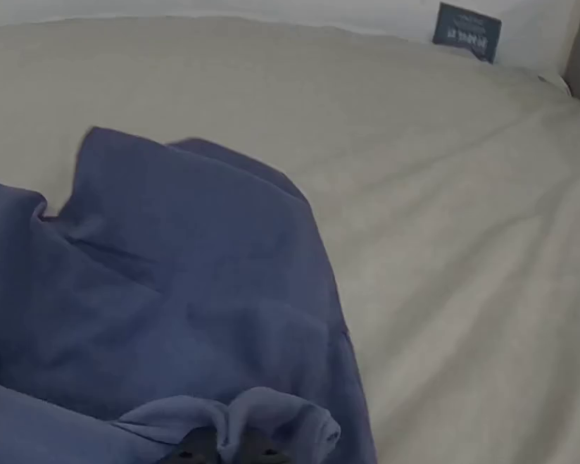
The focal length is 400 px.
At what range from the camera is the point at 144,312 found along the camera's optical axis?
186 mm

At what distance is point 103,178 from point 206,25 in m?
0.651

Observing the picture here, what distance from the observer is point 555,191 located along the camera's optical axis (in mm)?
366

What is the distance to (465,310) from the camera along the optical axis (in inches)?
9.28

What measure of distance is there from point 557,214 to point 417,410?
26.9 cm

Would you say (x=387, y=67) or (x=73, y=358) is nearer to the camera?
(x=73, y=358)

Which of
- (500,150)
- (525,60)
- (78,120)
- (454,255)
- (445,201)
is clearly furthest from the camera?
(525,60)

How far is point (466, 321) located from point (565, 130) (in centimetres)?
50.6

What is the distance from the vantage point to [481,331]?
0.225 metres

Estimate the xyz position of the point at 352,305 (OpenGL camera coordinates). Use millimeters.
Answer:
(36, -42, -227)

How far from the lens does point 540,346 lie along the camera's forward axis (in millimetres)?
222

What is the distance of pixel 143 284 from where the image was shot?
0.644ft

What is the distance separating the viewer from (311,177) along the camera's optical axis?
1.039ft

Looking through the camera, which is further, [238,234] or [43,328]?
[238,234]

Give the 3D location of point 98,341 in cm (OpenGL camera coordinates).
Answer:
(-9.1, -5.3, -17.2)

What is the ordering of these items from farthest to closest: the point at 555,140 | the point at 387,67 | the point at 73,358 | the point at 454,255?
the point at 387,67 > the point at 555,140 > the point at 454,255 > the point at 73,358

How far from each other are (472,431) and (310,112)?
1.112ft

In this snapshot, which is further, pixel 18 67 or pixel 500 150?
pixel 18 67

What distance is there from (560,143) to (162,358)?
57.2cm

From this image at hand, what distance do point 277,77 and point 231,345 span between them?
1.325 feet

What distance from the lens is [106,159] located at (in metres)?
0.222

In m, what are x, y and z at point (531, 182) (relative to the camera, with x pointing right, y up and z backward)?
(0.252, 0.055, -0.372)

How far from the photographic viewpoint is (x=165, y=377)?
0.544ft
